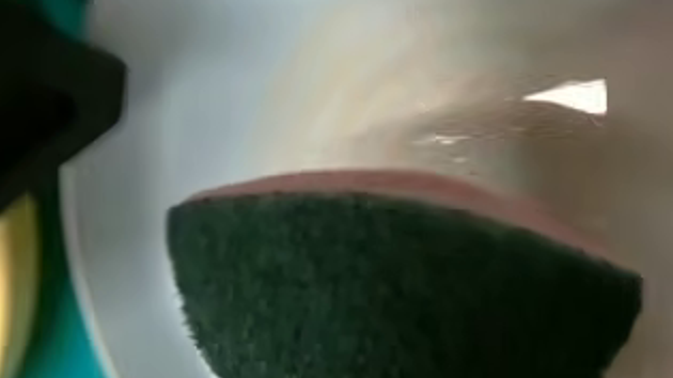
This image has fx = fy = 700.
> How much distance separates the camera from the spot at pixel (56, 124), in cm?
approximately 14 centimeters
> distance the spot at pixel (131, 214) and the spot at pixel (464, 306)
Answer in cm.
approximately 12 centimeters
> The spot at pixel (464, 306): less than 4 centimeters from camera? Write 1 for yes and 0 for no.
0
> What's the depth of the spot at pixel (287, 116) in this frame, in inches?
approximately 6 inches
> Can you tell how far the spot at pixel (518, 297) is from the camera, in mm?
approximately 70 millimeters
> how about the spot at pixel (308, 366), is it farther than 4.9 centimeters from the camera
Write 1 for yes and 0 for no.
1
